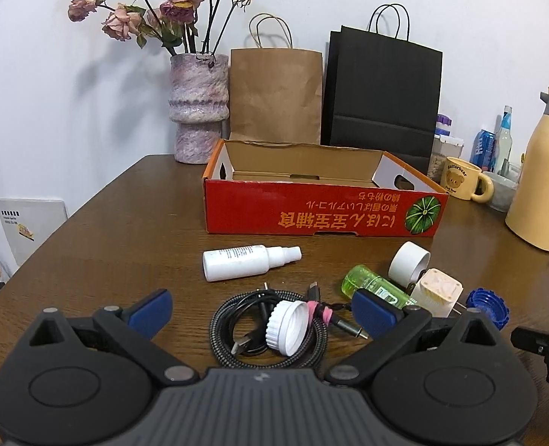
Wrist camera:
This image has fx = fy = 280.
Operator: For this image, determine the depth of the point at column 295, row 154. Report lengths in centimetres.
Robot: 53
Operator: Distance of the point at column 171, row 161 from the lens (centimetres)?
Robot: 60
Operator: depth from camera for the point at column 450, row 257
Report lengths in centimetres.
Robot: 33
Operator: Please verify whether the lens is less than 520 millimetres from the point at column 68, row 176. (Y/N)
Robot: N
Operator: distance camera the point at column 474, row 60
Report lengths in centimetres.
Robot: 56
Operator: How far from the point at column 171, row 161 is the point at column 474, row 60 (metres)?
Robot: 0.89
